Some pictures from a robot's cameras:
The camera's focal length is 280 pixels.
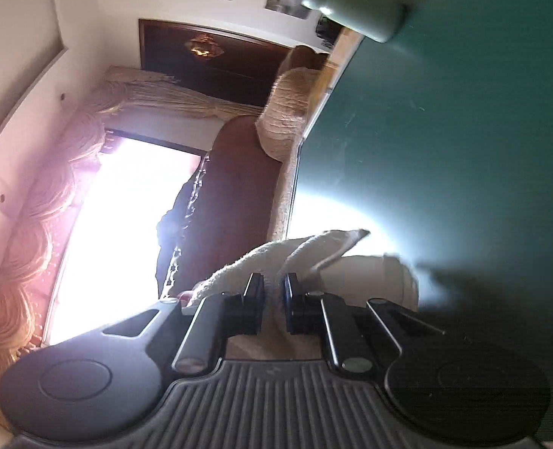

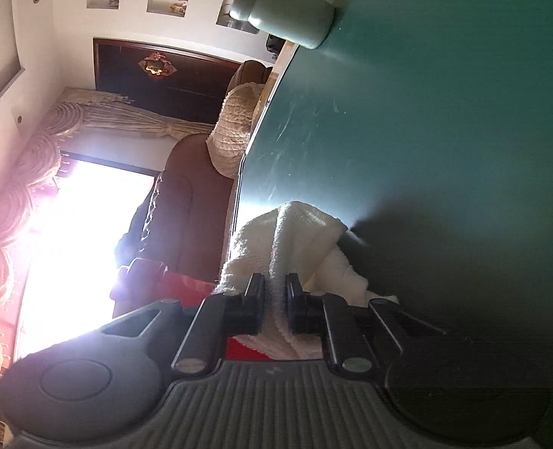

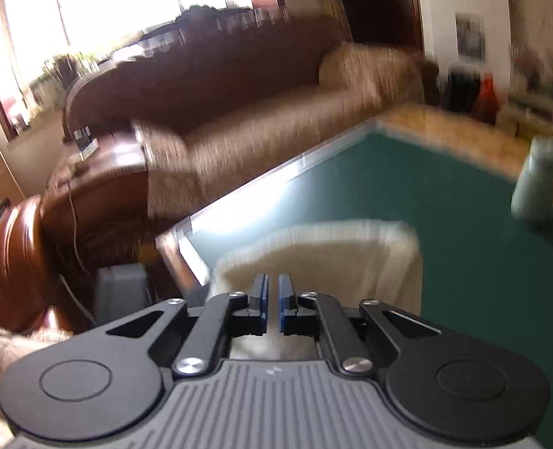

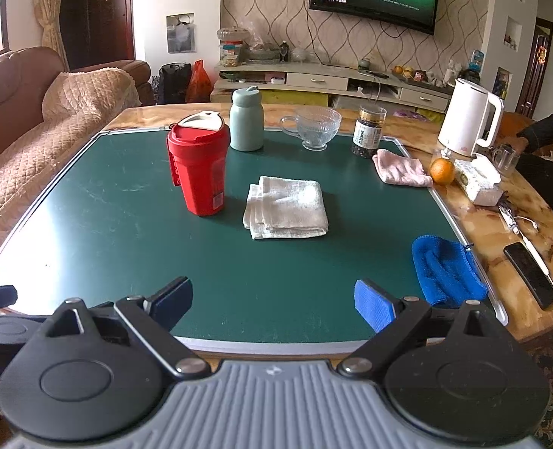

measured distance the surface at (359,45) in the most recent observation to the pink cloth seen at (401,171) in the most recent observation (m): 1.98
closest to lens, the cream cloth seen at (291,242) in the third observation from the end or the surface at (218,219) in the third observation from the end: cream cloth seen at (291,242) in the third observation from the end
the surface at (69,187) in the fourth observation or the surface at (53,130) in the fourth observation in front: surface at (69,187) in the fourth observation
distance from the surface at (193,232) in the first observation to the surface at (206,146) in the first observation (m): 1.15
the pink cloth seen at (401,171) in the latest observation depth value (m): 0.57
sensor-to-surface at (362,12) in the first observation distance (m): 0.26
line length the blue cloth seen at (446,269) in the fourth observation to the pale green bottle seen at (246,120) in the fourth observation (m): 0.47
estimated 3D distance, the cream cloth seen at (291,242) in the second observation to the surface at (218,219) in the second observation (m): 1.56
